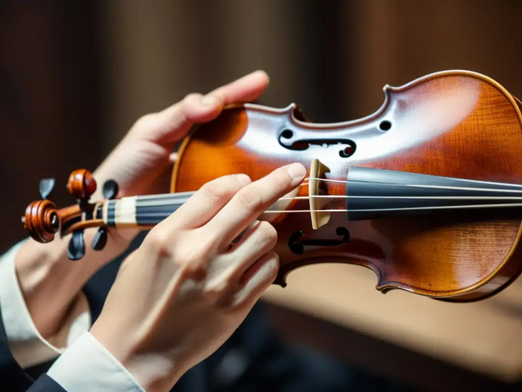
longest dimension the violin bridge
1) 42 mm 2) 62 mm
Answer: 1
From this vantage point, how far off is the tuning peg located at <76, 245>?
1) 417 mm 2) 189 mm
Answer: 1
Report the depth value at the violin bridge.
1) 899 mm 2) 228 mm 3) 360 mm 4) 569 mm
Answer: 3
